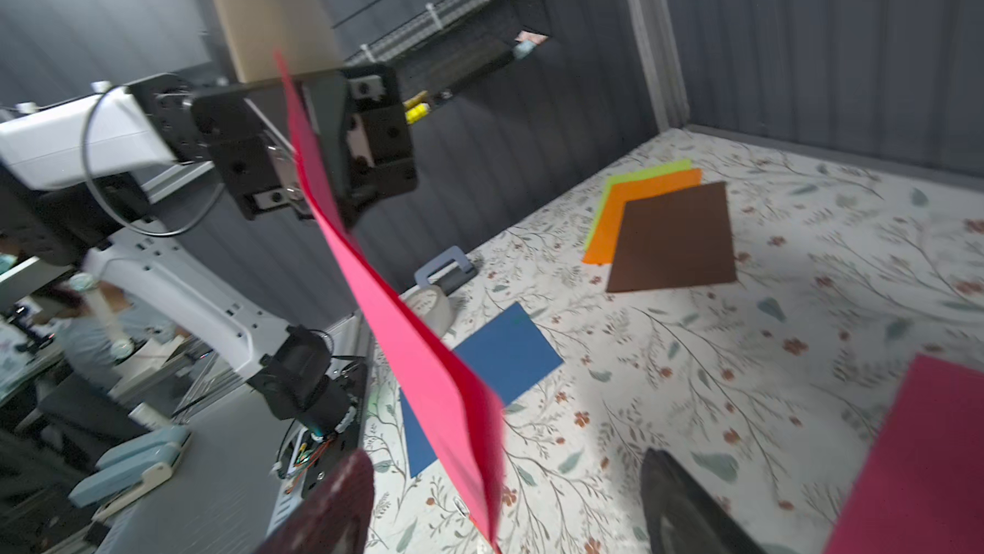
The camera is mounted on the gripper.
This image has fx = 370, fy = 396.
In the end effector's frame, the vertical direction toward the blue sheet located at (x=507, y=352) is down.
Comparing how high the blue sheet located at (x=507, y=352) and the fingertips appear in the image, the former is higher.
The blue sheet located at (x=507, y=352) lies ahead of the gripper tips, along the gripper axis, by 0.325 m.
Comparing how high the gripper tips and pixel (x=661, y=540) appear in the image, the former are higher.
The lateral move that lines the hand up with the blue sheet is 0.008 m left.
